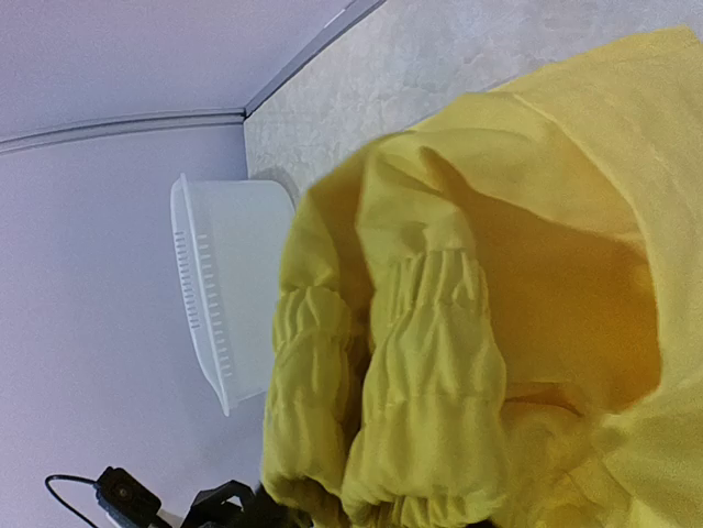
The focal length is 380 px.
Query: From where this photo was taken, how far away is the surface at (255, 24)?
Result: ~14.0 in
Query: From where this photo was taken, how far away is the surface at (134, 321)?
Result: ~25.0 in
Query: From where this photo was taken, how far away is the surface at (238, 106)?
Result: ~26.0 in
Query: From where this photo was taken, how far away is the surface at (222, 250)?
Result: ~16.8 in
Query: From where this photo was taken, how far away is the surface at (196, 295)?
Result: ~25.5 in
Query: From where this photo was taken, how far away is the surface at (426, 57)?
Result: ~10.0 in
